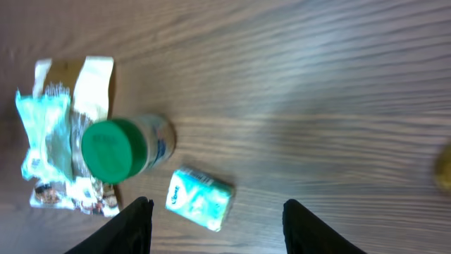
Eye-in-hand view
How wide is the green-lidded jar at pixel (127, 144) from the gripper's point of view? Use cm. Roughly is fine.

around 6 centimetres

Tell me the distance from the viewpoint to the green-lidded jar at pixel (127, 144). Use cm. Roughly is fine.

around 22 centimetres

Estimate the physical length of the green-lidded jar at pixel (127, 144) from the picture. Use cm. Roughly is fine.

around 10 centimetres

